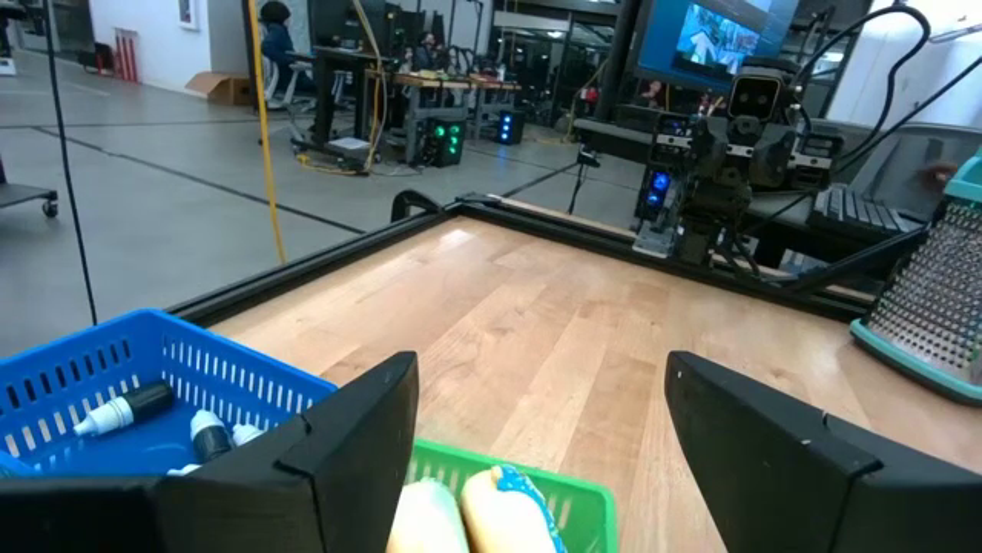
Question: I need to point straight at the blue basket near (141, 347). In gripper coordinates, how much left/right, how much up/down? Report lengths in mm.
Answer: Left: 231 mm and down: 88 mm

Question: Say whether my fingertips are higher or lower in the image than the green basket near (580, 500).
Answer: Higher

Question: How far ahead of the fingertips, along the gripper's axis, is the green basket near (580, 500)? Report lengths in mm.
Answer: 92 mm

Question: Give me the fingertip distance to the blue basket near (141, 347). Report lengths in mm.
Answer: 304 mm

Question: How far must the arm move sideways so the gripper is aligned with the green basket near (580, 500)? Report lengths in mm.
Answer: Right: 31 mm

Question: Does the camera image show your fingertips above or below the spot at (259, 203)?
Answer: Below

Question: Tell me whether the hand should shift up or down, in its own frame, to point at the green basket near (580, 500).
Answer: Down

